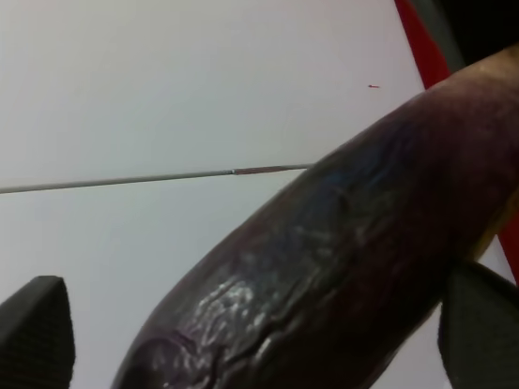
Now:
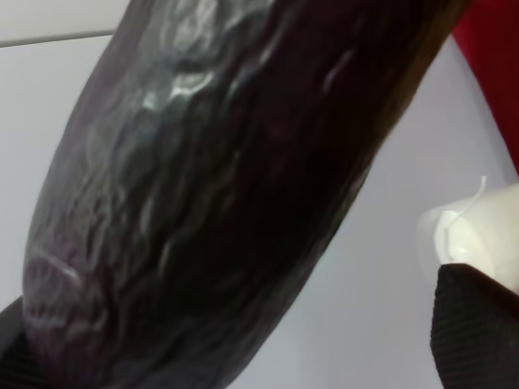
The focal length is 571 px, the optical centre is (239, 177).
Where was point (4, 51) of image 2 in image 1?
[100, 187]
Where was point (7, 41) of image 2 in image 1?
[102, 179]
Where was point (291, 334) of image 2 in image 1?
out of view
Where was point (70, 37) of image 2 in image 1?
[154, 178]
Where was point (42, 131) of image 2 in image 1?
[124, 259]
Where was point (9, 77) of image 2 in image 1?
[102, 210]
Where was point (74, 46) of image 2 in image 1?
[157, 186]
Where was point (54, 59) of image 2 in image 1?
[140, 197]
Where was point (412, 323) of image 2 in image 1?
out of view
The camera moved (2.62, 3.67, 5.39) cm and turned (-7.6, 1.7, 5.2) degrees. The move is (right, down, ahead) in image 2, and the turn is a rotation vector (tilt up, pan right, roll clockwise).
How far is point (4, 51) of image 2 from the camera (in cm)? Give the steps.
In image 1: (100, 187)
Lens distortion: small
With the camera's turn undone = (100, 187) rotated by (7.6, -1.7, -5.2) degrees = (79, 124)
Disparity in x = 79 − 4 = 75 px
Pixels from centre = 79 − 239 = -160 px
Depth = (focal length × move right − pixels from centre × move ahead) ÷ disparity = (571 × 2.62 − (-160) × 5.39) ÷ 75 = (1496.02 − (-862.4)) ÷ 75 = 2358.42 ÷ 75 = 31.4 cm
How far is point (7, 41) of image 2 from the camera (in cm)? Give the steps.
In image 1: (102, 179)
Lens distortion: small
With the camera's turn undone = (102, 179) rotated by (7.6, -1.7, -5.2) degrees = (80, 116)
Disparity in y = 116 − 41 = 75 px
Pixels from centre = 116 − 177 = -61 px
Depth = (focal length × move down − pixels from centre × move ahead) ÷ disparity = (571 × 3.67 − (-61) × 5.39) ÷ 75 = (2095.57 − (-328.79)) ÷ 75 = 2424.36 ÷ 75 = 32.3 cm
